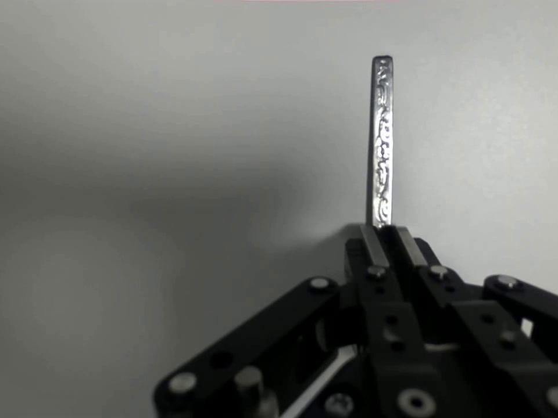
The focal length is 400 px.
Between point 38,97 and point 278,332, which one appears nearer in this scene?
point 278,332

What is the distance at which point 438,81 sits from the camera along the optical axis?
0.16m

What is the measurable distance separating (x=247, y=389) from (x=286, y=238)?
0.09 metres

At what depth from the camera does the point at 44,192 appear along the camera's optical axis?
0.18 meters

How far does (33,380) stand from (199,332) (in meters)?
0.08

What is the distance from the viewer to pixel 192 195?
0.17 m

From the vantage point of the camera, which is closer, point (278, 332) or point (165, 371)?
point (278, 332)

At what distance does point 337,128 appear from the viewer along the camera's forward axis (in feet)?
0.55

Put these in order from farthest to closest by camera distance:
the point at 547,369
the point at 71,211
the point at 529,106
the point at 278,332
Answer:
the point at 71,211 → the point at 529,106 → the point at 278,332 → the point at 547,369

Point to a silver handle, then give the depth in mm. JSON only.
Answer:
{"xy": [382, 146], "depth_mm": 163}

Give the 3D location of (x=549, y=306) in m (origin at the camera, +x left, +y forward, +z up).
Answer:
(-0.074, 0.104, -0.027)

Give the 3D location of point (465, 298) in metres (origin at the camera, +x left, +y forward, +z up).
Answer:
(-0.052, 0.108, -0.025)

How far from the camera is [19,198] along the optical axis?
0.18 m

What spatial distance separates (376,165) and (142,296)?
0.12 m

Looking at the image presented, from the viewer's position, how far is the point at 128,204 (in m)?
0.18

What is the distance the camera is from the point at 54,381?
191mm

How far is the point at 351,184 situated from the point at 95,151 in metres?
0.11

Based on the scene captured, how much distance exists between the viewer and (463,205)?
6.47 inches
